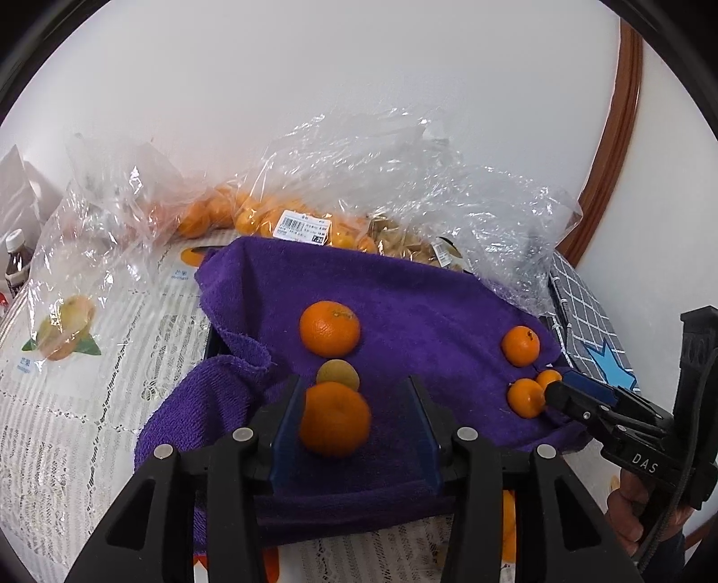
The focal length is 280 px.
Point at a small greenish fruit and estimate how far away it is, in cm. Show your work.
Location: (337, 374)
Edge pixels: (318, 370), (359, 377)
Size in pixels = sqrt((359 - 318)**2 + (377 - 370)**2) = 42 px
Actual size ~ 2.5 cm
Depth = focal length * actual size / size in pixels = 280 * 2.5 / 42 = 16.7 cm
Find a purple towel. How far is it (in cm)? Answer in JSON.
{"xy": [404, 305], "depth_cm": 26.9}
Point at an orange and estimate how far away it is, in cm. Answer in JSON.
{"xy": [334, 419], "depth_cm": 12.7}
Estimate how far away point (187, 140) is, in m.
0.274
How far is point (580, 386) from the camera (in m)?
0.176
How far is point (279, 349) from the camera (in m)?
0.183
